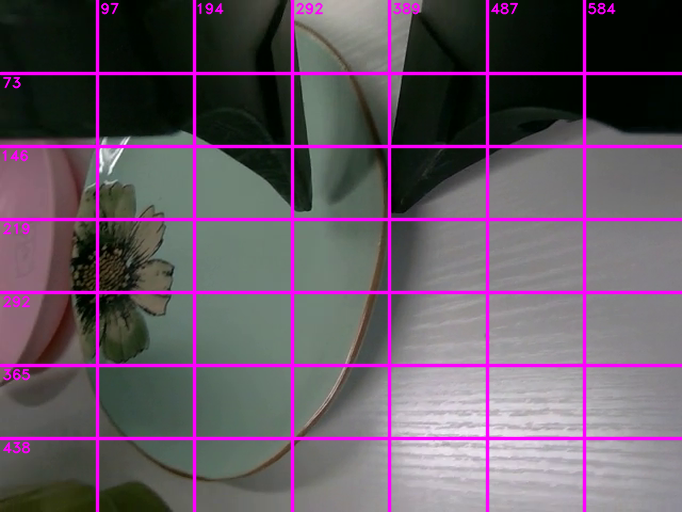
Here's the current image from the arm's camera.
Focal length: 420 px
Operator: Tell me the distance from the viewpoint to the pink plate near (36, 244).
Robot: 29.7 cm
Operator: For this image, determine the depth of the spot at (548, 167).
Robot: 12.5 cm
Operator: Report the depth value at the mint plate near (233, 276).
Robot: 18.5 cm
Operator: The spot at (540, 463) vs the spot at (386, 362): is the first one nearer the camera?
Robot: Yes
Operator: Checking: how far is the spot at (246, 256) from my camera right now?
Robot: 18.2 cm
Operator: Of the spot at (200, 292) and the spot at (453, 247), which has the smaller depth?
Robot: The spot at (453, 247)
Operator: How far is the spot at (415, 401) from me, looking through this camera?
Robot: 14.1 cm
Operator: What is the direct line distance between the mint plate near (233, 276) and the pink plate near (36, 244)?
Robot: 20.5 cm
